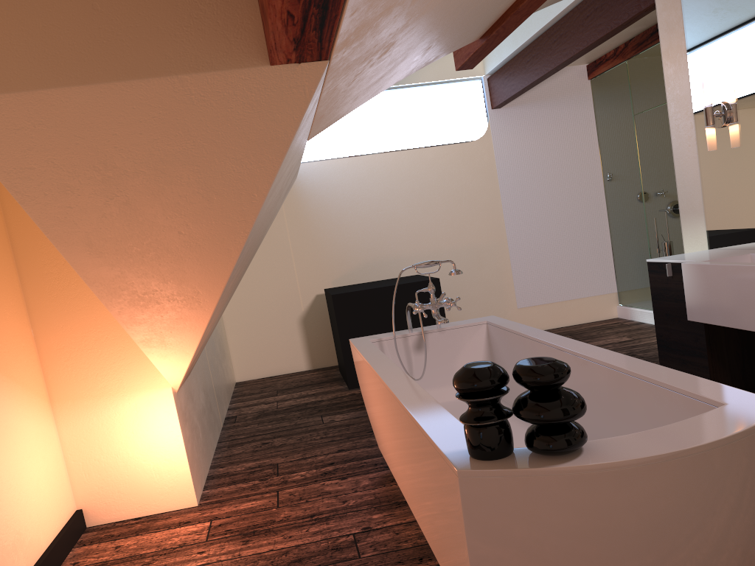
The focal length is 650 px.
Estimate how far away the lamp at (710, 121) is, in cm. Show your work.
Edges: (703, 82), (709, 150)
Actual span ≈ 33.0 cm
Span in the image = sqrt((709 - 703)^2 + (150 - 82)^2) = 68 px
Distance from the camera = focal length * actual span / span in the image = 650 * 33.0 / 68 = 315.4 cm
